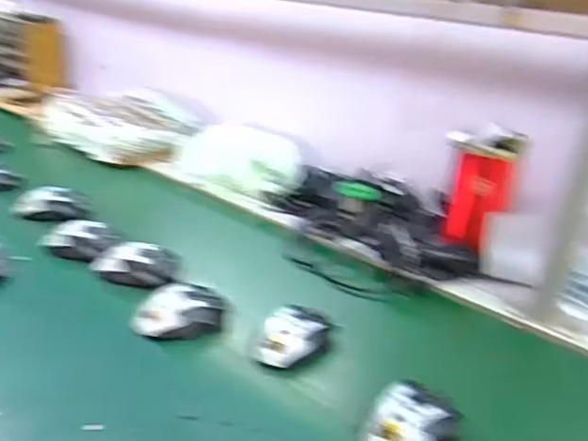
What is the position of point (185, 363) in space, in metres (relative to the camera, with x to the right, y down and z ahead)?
(-0.122, 0.160, 0.628)

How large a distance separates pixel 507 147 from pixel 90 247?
0.658m

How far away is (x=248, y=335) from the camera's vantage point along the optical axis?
67.3 centimetres

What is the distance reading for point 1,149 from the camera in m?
1.252

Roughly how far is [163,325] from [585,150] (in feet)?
1.849

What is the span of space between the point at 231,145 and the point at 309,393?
2.330 ft

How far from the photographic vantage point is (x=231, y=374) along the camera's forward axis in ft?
2.038

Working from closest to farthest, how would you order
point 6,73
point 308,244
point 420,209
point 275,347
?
point 275,347 → point 308,244 → point 420,209 → point 6,73

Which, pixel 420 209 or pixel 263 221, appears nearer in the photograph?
pixel 263 221

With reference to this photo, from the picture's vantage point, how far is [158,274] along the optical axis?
781 millimetres

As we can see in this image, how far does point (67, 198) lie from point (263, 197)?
359 millimetres

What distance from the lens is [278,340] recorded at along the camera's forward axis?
2.149ft

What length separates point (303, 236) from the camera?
37.74 inches

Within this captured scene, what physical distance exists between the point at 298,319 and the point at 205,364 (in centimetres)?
12.3

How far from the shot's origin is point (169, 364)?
24.66 inches

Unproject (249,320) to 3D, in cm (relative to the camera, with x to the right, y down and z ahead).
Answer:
(-5.6, 12.7, 71.4)

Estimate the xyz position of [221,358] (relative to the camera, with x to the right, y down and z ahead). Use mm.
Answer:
(-83, 159, 642)

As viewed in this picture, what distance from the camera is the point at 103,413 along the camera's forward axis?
21.76 inches

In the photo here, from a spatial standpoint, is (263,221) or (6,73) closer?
(263,221)

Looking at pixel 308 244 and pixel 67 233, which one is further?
pixel 308 244

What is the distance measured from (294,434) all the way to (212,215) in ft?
1.864

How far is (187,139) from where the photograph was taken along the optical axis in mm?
1245

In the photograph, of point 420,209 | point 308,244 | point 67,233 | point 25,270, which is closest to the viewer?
point 25,270
